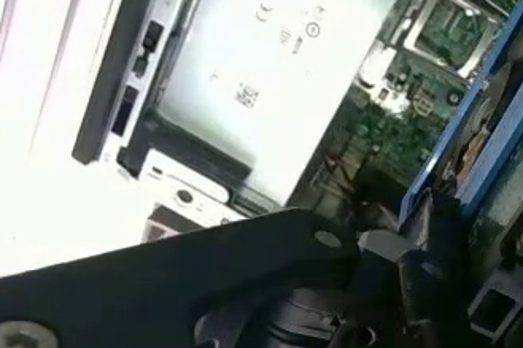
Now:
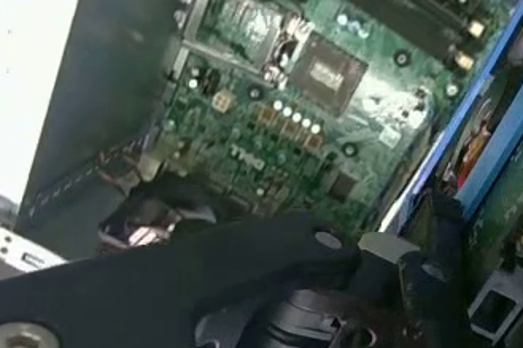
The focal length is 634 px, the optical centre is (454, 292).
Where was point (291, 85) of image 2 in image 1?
hidden
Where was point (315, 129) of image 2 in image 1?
hidden
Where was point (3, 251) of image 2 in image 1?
hidden
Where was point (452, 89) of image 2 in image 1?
out of view
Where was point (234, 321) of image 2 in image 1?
on the gripper
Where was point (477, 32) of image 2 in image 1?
out of view
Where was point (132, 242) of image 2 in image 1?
hidden
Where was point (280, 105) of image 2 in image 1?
hidden
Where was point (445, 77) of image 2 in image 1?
out of view
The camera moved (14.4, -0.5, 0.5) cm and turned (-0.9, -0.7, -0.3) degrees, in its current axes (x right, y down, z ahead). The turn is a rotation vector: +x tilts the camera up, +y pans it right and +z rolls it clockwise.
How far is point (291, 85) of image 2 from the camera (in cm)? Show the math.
Match in image 1: hidden, so can't triangulate
Depth ~ 43.0 cm
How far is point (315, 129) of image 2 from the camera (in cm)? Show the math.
Match in image 1: hidden, so can't triangulate
Depth ~ 43.8 cm
